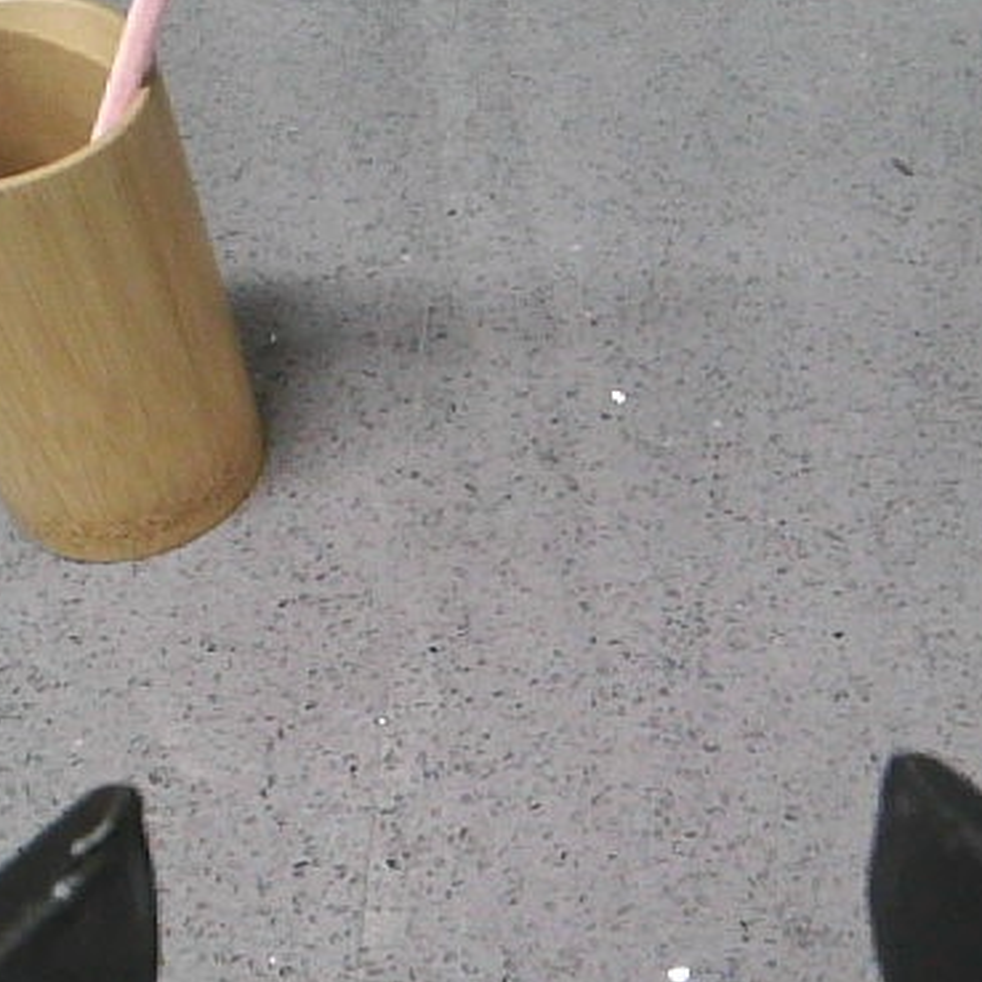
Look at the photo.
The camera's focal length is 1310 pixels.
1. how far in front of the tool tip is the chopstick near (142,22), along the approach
0.204 metres
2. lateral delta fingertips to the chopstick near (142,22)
0.082 metres left
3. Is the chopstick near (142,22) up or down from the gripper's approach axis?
up
